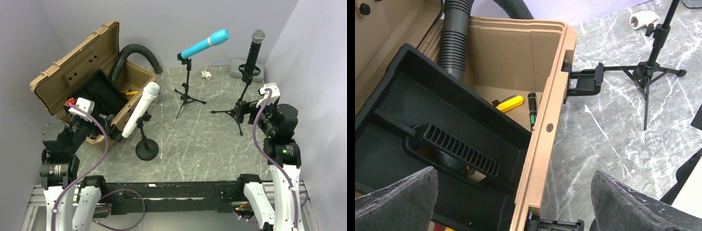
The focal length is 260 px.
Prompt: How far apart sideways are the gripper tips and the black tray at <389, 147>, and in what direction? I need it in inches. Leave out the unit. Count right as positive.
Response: -7

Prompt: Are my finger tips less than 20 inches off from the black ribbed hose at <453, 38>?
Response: Yes

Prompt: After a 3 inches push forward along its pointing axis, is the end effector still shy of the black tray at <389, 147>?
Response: Yes

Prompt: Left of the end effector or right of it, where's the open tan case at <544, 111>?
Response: right

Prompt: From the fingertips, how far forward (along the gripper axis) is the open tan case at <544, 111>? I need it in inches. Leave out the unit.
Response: 7

